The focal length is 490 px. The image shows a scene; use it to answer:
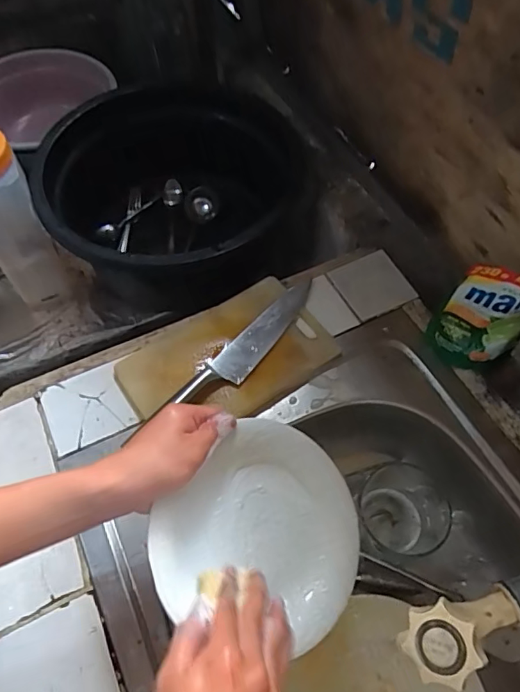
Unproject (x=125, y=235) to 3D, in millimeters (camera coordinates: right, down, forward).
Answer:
(-267, -220, 977)

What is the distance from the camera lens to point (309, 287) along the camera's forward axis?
0.676 meters

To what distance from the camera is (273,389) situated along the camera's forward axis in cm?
57.9

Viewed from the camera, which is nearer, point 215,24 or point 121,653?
point 121,653

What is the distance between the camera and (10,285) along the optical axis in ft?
2.998

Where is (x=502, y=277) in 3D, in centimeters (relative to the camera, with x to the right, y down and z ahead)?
(24.4, -6.9, 49.7)

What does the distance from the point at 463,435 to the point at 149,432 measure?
0.366 metres

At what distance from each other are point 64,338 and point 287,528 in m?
0.553

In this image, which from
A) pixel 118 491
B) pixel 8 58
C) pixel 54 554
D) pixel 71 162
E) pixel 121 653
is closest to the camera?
pixel 118 491

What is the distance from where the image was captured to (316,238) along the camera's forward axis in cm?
80.5

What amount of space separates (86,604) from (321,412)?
31.3cm

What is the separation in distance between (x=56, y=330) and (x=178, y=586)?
0.589 m

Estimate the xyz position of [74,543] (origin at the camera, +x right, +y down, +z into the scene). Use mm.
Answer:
(-190, 203, 506)

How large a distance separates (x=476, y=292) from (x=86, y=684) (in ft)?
1.750

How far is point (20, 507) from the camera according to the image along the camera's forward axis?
0.353 metres

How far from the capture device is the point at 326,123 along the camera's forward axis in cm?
86.4

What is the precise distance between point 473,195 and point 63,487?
1.728ft

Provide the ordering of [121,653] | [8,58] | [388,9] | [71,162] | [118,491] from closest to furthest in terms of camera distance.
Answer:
[118,491] < [121,653] < [388,9] < [71,162] < [8,58]

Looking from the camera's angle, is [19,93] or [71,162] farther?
[19,93]

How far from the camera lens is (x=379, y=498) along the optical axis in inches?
24.48

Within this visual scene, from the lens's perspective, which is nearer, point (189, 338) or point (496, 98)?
point (496, 98)

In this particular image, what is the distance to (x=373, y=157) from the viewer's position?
0.761m

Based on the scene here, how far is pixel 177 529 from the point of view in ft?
1.319
